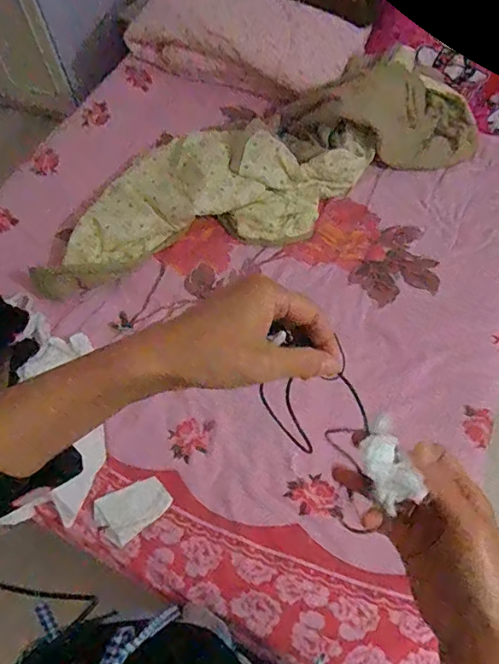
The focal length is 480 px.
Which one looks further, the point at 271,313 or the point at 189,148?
the point at 189,148

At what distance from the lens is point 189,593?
89.5cm

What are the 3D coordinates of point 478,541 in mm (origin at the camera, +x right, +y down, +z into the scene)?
(146, 134, 308)

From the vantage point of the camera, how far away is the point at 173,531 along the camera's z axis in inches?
37.24

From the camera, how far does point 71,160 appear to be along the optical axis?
168.2cm

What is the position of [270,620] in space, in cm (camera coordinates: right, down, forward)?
(3.8, 52.0, 86.6)

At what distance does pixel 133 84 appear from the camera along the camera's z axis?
1680 mm

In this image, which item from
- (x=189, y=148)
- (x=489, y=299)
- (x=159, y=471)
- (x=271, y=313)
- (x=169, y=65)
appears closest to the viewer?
(x=271, y=313)

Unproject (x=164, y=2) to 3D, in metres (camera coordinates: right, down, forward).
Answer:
(-0.285, -1.105, 1.612)

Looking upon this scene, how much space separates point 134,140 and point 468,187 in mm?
1165

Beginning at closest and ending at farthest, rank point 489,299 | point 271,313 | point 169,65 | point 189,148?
point 271,313 → point 489,299 → point 189,148 → point 169,65

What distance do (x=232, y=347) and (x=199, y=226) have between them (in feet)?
3.490

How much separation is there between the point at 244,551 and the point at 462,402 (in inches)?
22.12

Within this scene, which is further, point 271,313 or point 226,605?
point 226,605

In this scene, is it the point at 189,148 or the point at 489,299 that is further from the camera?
the point at 189,148

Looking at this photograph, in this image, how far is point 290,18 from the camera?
1.556 meters

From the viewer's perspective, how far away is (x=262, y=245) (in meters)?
1.330

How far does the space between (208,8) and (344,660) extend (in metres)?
1.798

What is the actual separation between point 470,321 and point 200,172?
80.1 centimetres

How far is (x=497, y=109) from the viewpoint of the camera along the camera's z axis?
1.509m

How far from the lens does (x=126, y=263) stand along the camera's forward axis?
1.295m

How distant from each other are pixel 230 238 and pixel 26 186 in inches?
29.05

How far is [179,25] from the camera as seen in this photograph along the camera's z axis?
5.191ft
